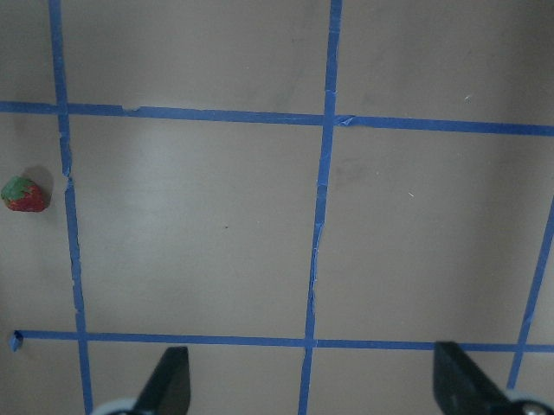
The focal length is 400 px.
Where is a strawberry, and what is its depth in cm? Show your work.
Position in the image: (22, 194)
Endpoints: (22, 177), (22, 211)
Apparent span = 211 - 177 = 34 px
Actual span ≈ 3.1 cm
Distance from the camera = focal length · actual span / apparent span = 400 · 3.1 / 34 = 36.5 cm
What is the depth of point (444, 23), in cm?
35.1
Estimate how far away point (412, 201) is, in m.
0.395
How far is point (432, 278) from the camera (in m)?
0.418
